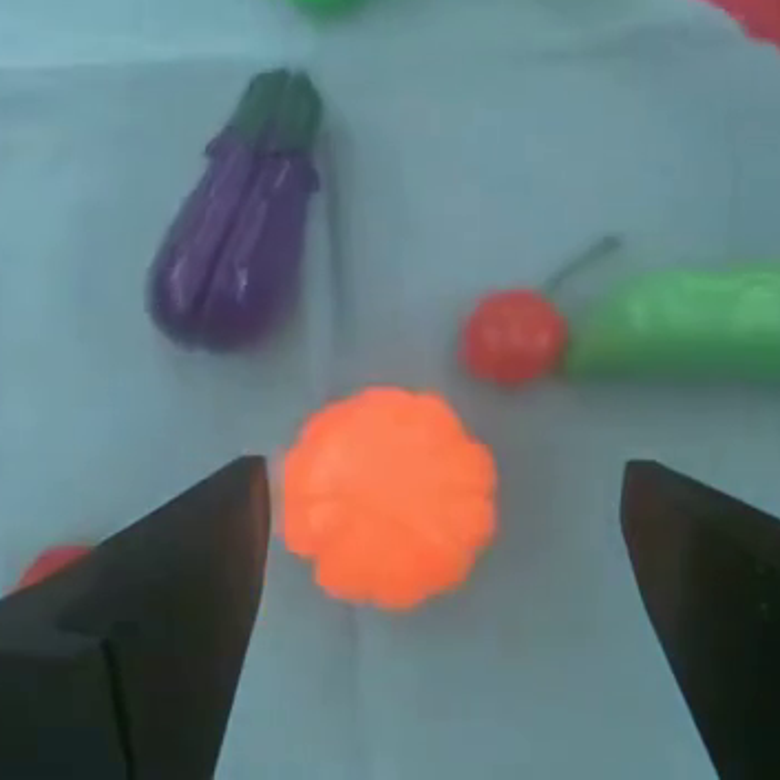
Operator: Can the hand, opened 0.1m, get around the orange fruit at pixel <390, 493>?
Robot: Yep.
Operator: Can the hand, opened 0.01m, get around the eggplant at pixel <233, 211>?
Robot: Nope.
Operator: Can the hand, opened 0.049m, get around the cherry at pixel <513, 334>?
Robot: Yep.
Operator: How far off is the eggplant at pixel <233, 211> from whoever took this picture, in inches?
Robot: 6.6
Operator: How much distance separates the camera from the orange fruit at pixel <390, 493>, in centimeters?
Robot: 15.4
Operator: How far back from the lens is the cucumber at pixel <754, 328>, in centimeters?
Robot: 16.4
